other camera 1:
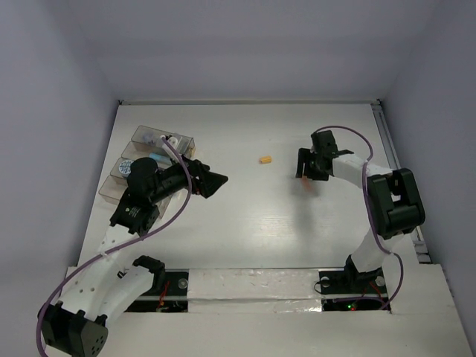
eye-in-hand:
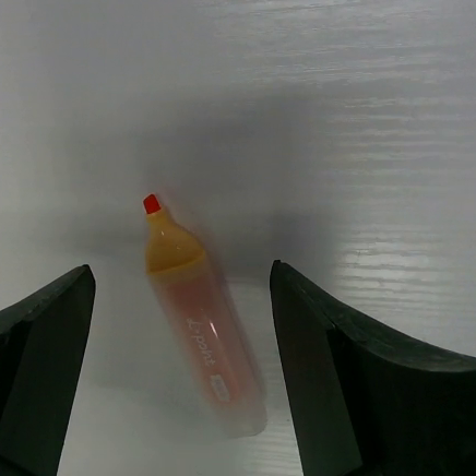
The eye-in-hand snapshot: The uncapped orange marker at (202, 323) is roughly 1 inch across.
